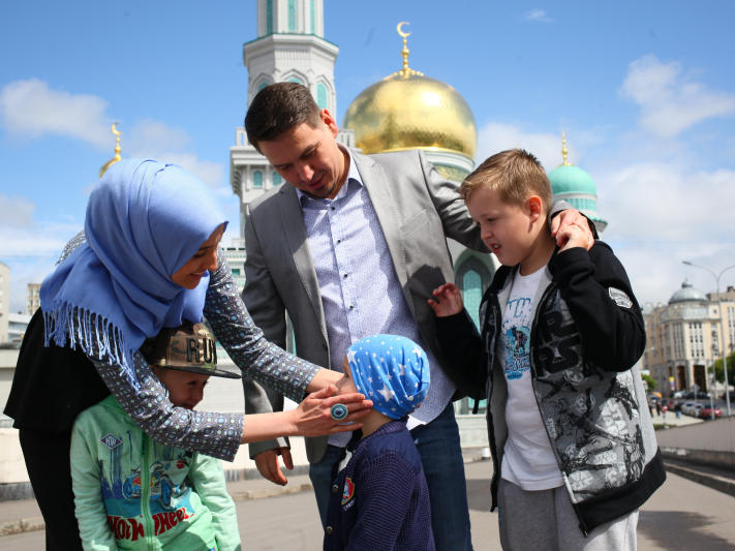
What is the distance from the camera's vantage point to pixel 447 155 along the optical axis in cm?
2670

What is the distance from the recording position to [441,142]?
26.9 metres

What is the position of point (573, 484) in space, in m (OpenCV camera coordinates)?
(0.66, 0.67, 2.45)

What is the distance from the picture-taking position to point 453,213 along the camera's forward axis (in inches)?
124

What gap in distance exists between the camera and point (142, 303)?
7.67 ft

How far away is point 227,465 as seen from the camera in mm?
11100

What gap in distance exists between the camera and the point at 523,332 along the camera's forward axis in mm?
2698

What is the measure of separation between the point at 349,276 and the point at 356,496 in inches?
36.5

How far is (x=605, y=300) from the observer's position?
2427mm

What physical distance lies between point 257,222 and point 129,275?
3.13 ft

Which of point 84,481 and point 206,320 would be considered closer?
point 84,481

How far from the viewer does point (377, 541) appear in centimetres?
230

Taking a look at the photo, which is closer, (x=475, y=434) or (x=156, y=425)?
(x=156, y=425)

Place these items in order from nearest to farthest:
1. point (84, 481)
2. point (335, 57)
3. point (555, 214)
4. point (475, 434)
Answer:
point (84, 481) < point (555, 214) < point (475, 434) < point (335, 57)

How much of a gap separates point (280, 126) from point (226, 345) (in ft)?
2.78

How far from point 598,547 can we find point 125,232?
178 centimetres

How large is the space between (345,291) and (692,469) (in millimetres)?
11794

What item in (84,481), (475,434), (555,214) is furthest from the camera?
(475,434)

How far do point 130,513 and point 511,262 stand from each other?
1561 mm

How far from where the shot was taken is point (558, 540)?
2.51m

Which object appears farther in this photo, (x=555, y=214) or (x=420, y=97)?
(x=420, y=97)

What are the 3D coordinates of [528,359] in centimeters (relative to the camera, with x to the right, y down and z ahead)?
(56, 29, 265)

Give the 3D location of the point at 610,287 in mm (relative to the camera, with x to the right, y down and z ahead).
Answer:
(825, 42, 2578)
